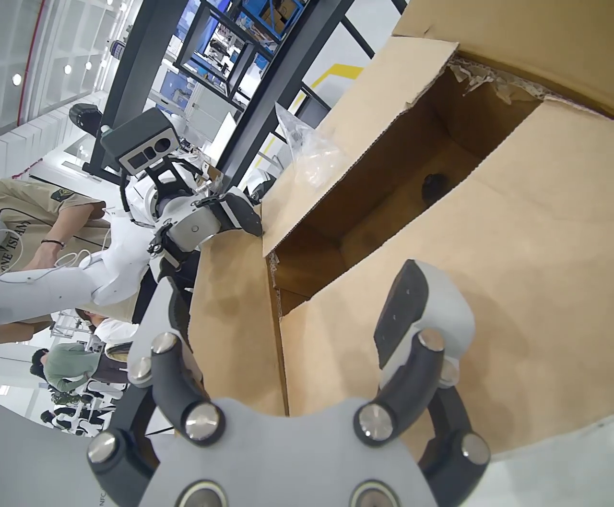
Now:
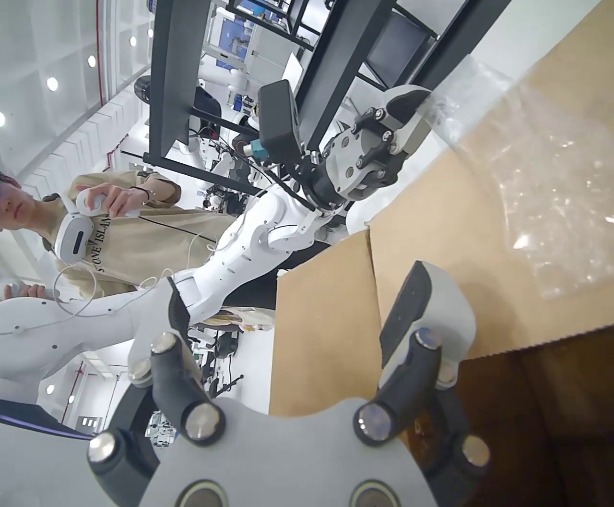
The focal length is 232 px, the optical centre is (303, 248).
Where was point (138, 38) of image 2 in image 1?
[73, 67]
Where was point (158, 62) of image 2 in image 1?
[115, 96]
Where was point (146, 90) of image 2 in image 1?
[82, 115]
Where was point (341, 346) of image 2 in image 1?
[235, 265]
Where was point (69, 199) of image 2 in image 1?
out of view
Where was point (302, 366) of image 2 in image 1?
[210, 286]
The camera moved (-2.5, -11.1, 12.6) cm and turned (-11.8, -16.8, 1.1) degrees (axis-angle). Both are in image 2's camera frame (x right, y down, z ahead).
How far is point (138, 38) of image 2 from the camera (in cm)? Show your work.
Same point in image 1: (73, 67)
Lens distortion: too large to triangulate
Depth by eye ≈ 402.1 cm
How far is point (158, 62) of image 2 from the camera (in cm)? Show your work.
Same point in image 1: (115, 96)
Lens distortion: too large to triangulate
Depth by eye ≈ 38.2 cm
